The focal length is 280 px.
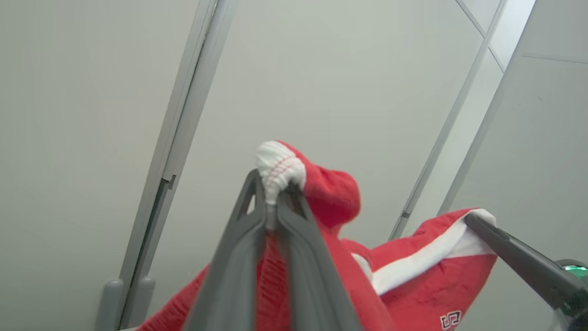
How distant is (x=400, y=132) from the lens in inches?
41.57

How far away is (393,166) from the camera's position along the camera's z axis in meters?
1.11

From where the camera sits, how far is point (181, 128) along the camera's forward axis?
568 millimetres

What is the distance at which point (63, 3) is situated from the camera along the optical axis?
384 millimetres

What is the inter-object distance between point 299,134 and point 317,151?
90mm

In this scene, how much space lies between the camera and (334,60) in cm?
74.9

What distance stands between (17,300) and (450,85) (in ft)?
4.79

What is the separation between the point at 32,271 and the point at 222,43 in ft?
1.87

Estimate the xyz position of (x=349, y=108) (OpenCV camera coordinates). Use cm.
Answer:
(16.5, -16.9, 84.8)

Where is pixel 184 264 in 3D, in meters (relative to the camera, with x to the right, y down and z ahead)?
(-0.277, 0.250, 0.691)

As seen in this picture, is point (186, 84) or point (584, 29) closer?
point (186, 84)

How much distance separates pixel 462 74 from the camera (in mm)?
1181

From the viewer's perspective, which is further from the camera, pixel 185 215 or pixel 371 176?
pixel 371 176

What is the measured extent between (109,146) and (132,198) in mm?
119

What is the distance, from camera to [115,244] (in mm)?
566

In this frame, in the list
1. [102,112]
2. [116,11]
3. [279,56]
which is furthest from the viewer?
[279,56]

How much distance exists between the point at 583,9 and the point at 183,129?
1.34 metres

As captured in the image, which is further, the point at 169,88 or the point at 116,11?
the point at 169,88

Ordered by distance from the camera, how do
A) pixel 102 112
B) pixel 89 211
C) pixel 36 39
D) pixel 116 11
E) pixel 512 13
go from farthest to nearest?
pixel 512 13
pixel 89 211
pixel 102 112
pixel 116 11
pixel 36 39

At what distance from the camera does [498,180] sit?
103.0 centimetres

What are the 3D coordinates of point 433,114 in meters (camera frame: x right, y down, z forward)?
(0.556, -0.207, 1.150)

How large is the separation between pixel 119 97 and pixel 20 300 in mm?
435

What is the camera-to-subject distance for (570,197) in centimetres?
89.1
